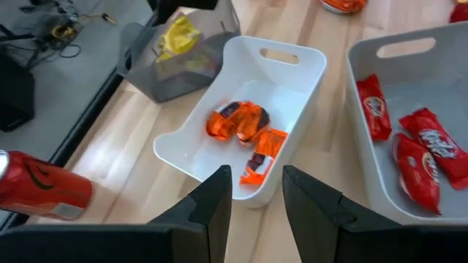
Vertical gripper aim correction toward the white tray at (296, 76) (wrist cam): up
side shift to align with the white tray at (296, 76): right 7.1 cm
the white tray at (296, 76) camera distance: 32.2 cm
